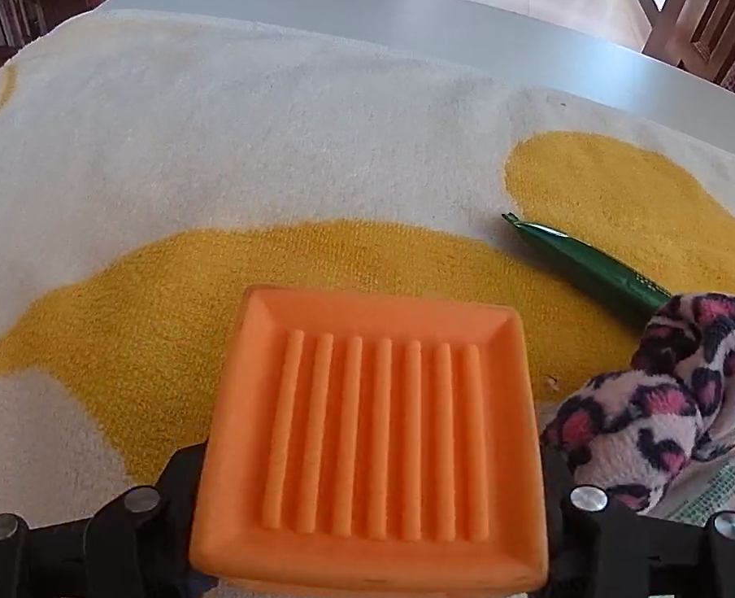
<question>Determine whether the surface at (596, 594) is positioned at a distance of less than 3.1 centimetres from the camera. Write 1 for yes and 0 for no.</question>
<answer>0</answer>
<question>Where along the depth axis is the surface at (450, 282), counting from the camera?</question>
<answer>16.9 centimetres.</answer>
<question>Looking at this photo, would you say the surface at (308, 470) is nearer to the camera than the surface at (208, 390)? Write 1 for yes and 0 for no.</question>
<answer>1</answer>
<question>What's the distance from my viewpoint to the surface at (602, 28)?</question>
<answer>203.0 centimetres.</answer>
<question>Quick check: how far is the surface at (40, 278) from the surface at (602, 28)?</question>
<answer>264.0 centimetres.</answer>
